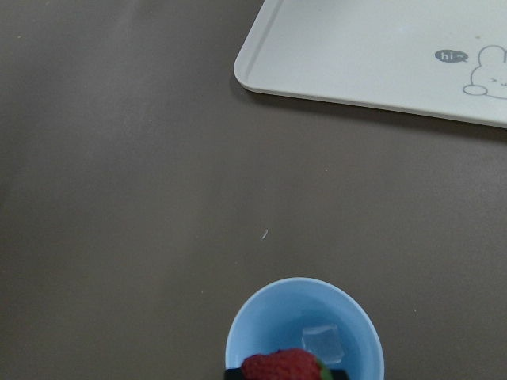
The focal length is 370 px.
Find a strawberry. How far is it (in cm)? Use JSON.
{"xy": [295, 363], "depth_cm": 13.6}
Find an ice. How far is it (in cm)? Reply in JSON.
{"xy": [321, 340], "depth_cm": 23.3}
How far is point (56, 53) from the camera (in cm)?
47.5
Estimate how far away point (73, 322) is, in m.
0.300
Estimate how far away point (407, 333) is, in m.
0.247
